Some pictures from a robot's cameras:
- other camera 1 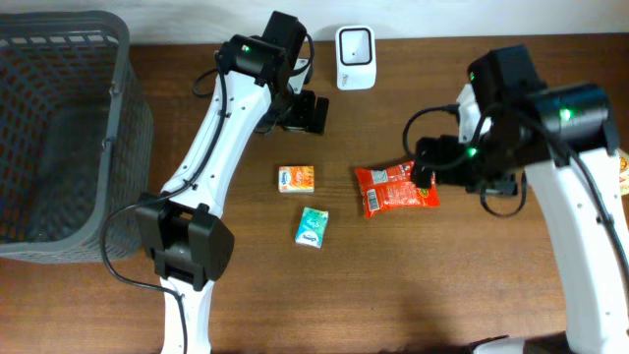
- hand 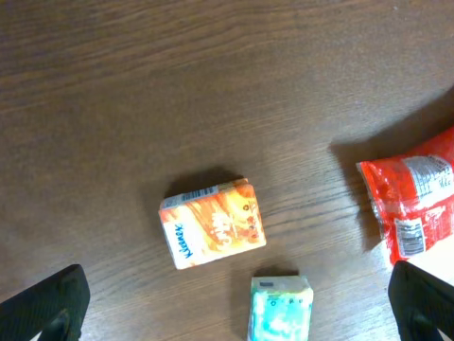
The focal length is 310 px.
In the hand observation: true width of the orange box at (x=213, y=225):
3 inches
